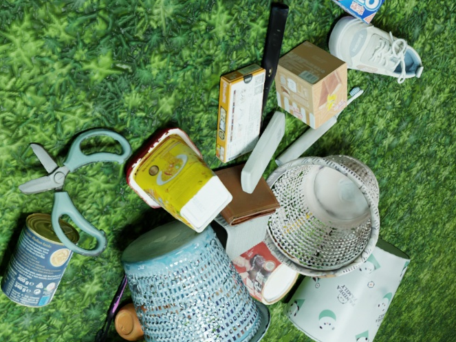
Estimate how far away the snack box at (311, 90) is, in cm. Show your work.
Edges: (311, 43), (311, 128)
Actual span across the view ≈ 14.0 cm
Apparent span = 128 - 43 = 85 px
Focal length ≈ 630 px
Depth = focal length * actual span / apparent span = 630 * 14.0 / 85 = 103.8 cm
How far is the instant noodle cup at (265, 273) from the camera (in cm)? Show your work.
Edges: (240, 254), (286, 295)
Actual span across the view ≈ 12.2 cm
Apparent span = sqrt((286 - 240)^2 + (295 - 254)^2) = 62 px
Depth = focal length * actual span / apparent span = 630 * 12.2 / 62 = 124.0 cm
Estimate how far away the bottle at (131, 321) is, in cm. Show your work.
Edges: (126, 304), (141, 339)
Actual span across the view ≈ 7.1 cm
Apparent span = sqrt((141 - 126)^2 + (339 - 304)^2) = 38 px
Depth = focal length * actual span / apparent span = 630 * 7.1 / 38 = 117.7 cm
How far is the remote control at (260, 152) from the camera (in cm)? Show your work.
Edges: (284, 113), (242, 189)
Actual span across the view ≈ 14.8 cm
Apparent span = sqrt((284 - 242)^2 + (189 - 113)^2) = 87 px
Depth = focal length * actual span / apparent span = 630 * 14.8 / 87 = 107.2 cm
